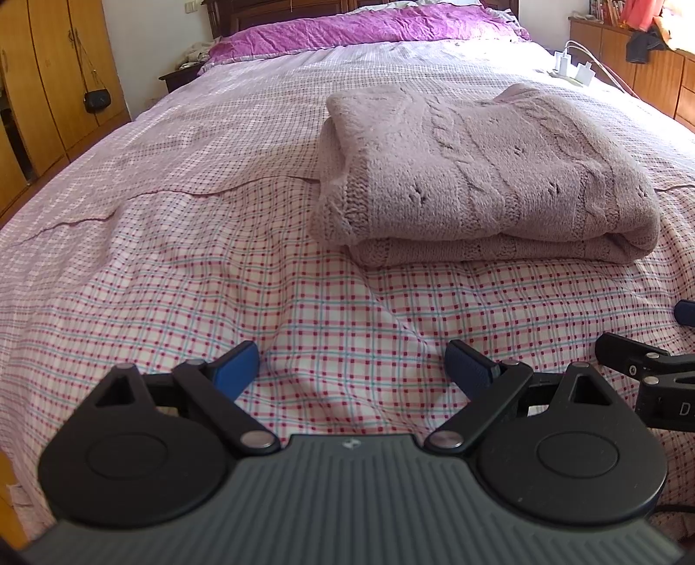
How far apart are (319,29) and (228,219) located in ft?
4.993

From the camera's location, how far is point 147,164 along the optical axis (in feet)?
1.170

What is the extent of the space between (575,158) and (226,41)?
176.4 cm

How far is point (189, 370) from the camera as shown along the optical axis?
0.087 m

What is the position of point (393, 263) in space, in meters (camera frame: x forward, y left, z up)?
(0.162, -0.020, 0.003)

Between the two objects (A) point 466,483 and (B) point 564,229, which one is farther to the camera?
(B) point 564,229

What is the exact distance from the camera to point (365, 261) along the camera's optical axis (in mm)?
161

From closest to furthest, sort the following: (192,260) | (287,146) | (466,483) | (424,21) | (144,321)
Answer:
(466,483) → (144,321) → (192,260) → (287,146) → (424,21)

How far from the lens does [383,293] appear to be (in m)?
0.156

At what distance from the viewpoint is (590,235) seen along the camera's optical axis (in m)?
0.129

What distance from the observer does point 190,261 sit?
0.177m

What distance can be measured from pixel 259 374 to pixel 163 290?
0.076m

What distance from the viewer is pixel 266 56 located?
125.3 cm

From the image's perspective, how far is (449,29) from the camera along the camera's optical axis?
1288mm

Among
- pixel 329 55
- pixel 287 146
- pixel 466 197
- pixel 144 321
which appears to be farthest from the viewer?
pixel 329 55

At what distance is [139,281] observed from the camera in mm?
164

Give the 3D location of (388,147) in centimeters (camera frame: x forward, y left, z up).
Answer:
(13.6, -1.6, 5.4)

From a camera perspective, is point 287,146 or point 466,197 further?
point 287,146

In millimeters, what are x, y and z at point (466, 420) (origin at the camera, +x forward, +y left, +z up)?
(66, -27, -35)

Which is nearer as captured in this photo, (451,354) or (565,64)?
(451,354)

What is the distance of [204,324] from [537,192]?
6.70 inches

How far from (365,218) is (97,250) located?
0.230 m
